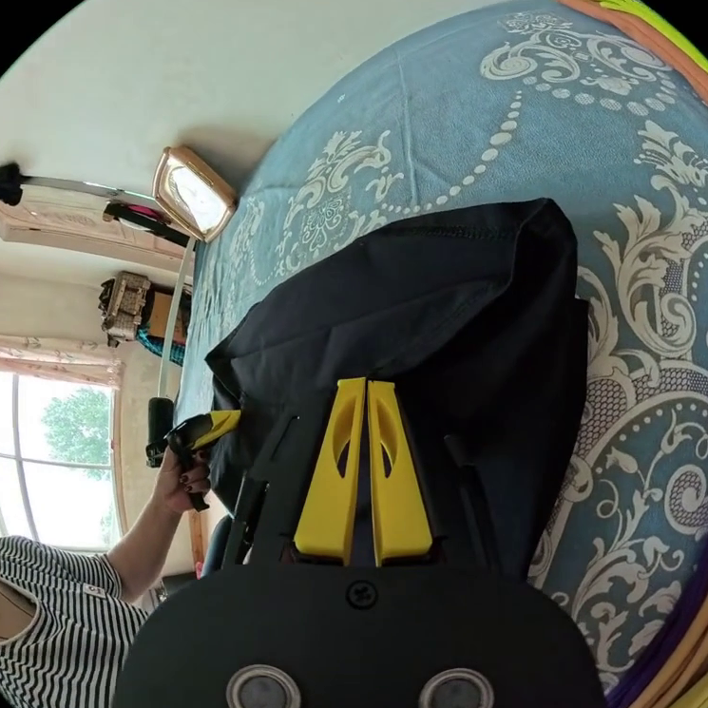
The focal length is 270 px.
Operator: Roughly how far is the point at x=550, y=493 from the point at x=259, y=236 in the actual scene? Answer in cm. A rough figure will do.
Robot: 65 cm
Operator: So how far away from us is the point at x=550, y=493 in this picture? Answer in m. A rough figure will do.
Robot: 0.11 m
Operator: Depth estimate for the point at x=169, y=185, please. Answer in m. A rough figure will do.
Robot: 0.82 m
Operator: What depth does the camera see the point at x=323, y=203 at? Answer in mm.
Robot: 373 mm
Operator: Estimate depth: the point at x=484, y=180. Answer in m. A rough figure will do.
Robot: 0.18 m
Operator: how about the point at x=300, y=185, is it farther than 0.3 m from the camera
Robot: Yep
